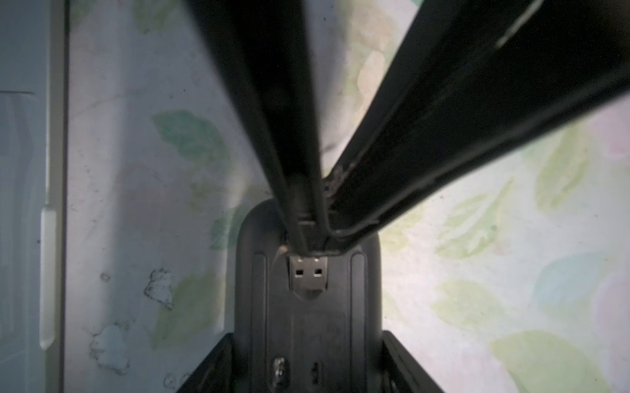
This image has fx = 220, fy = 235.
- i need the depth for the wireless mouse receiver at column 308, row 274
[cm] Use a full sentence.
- Looking through the camera, the wireless mouse receiver at column 308, row 274 is about 7.7 cm away.
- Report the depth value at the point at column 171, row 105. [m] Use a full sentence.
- The point at column 171, row 105 appears at a camera distance of 0.094 m.
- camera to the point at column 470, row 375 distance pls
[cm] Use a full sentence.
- The estimated depth of the point at column 470, row 375 from the camera is 9.6 cm.
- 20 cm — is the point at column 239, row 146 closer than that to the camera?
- Yep.
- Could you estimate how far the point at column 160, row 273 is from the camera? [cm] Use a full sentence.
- The point at column 160, row 273 lies at roughly 9.6 cm from the camera.
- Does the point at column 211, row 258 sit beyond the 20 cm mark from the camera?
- Nope.
